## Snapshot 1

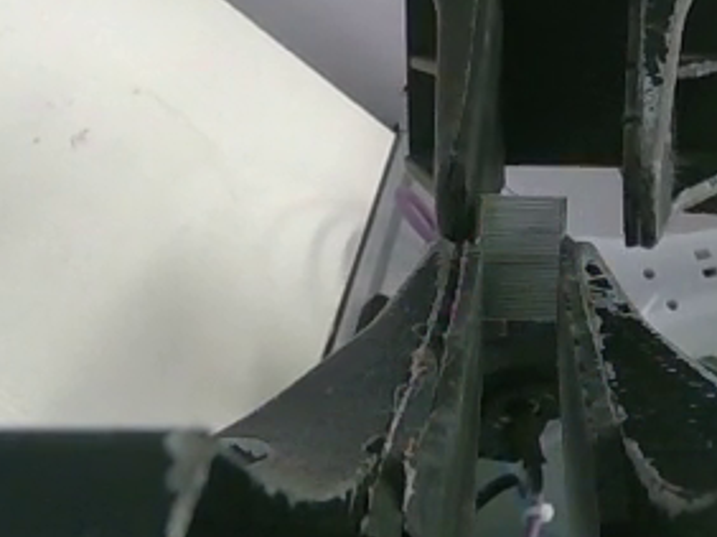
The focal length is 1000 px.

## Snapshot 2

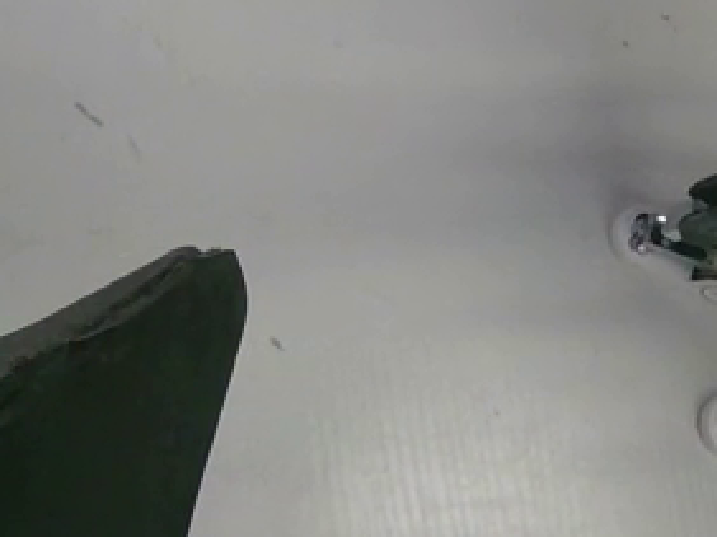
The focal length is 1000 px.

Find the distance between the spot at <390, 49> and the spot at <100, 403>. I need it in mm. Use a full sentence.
The spot at <100, 403> lies at a distance from the spot at <390, 49> of about 329 millimetres.

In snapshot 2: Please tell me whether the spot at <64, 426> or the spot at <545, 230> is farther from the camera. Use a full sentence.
Of the pair the spot at <64, 426> and the spot at <545, 230>, the one farther out is the spot at <545, 230>.

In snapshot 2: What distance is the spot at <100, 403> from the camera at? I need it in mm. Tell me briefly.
The spot at <100, 403> sits 112 millimetres from the camera.

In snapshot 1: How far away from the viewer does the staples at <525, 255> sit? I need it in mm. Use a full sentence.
The estimated depth of the staples at <525, 255> from the camera is 150 millimetres.

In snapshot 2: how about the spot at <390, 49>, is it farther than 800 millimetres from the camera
Nope

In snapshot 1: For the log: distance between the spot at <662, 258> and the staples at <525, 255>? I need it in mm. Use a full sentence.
The estimated distance from the staples at <525, 255> to the spot at <662, 258> is 336 millimetres.

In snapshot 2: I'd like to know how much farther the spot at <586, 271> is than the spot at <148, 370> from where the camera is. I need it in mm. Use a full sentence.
From the camera, the spot at <586, 271> is more distant than the spot at <148, 370> by 292 millimetres.

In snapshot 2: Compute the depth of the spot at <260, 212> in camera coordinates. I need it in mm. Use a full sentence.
The range from the camera to the spot at <260, 212> is 396 millimetres.

